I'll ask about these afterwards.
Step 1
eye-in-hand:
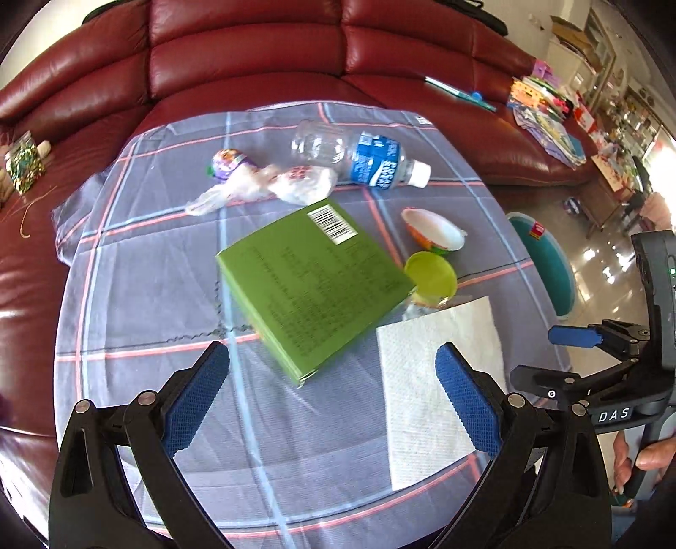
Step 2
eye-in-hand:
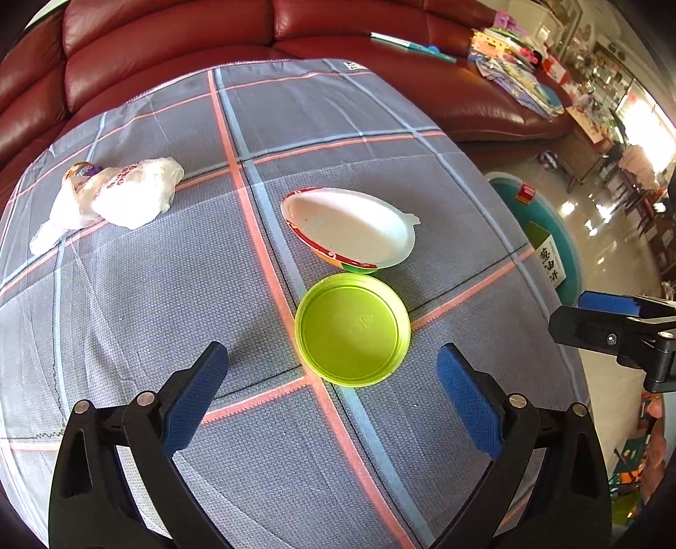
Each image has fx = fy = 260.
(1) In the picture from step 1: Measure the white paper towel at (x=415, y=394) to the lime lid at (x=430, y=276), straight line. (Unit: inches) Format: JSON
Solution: {"value_in": 4.5}
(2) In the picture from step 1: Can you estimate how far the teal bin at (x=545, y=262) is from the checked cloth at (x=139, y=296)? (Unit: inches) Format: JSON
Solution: {"value_in": 27.5}
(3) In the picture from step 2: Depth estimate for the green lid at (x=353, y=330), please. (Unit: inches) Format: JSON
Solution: {"value_in": 5.0}
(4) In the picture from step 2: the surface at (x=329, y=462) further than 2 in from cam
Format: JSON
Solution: {"value": true}
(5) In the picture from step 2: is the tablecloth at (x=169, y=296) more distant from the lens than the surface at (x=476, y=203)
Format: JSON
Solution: {"value": false}
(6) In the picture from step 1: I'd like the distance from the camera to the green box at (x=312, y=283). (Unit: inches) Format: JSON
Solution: {"value_in": 6.1}
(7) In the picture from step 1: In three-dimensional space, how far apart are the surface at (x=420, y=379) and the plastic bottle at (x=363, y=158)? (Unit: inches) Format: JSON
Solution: {"value_in": 8.7}
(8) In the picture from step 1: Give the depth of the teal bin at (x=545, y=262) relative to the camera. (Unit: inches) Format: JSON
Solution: {"value_in": 17.0}
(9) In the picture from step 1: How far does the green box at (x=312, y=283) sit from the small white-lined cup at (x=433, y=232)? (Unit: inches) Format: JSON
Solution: {"value_in": 6.2}
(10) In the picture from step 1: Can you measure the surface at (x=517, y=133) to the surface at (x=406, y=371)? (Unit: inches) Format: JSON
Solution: {"value_in": 43.1}
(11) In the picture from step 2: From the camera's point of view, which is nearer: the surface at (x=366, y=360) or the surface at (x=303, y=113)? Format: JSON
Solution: {"value": "surface at (x=366, y=360)"}
